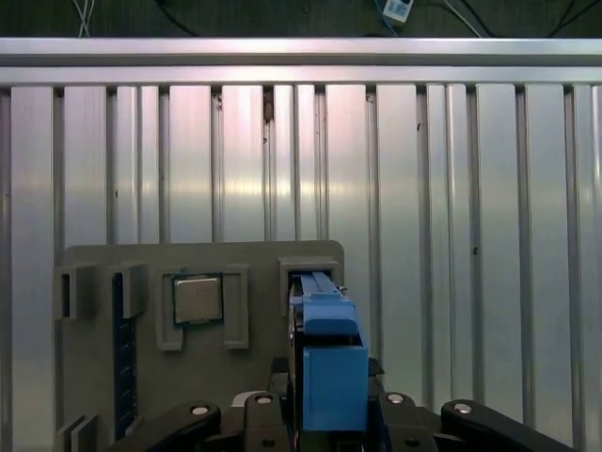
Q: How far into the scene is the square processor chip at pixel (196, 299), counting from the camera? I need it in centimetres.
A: 26.5 cm
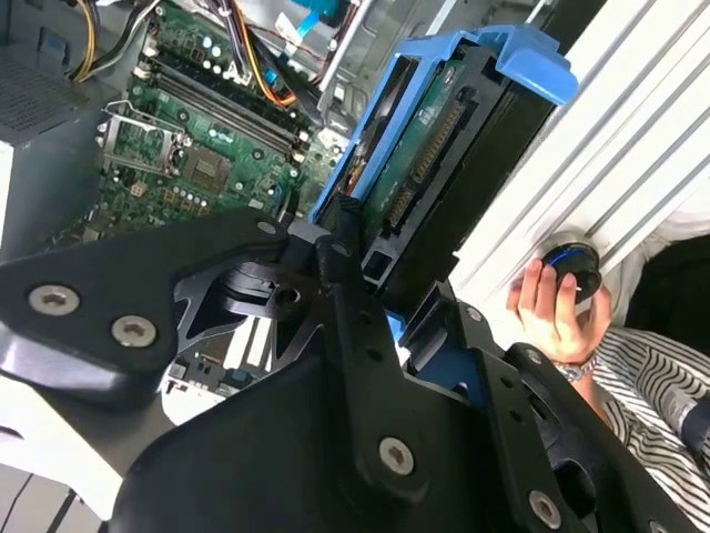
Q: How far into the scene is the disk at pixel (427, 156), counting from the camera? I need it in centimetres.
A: 12.3 cm
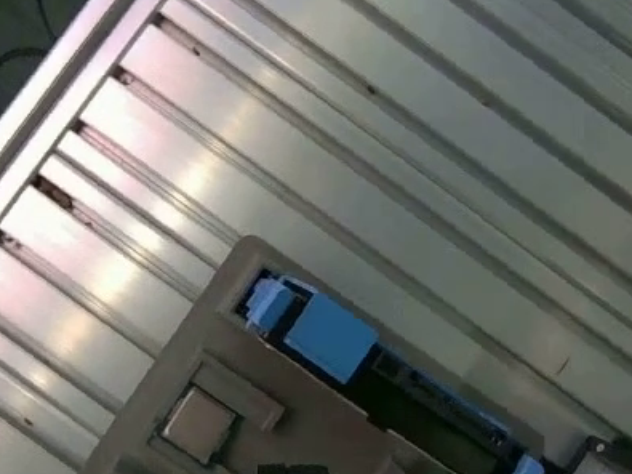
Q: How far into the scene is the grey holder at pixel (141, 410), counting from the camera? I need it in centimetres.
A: 35.0 cm
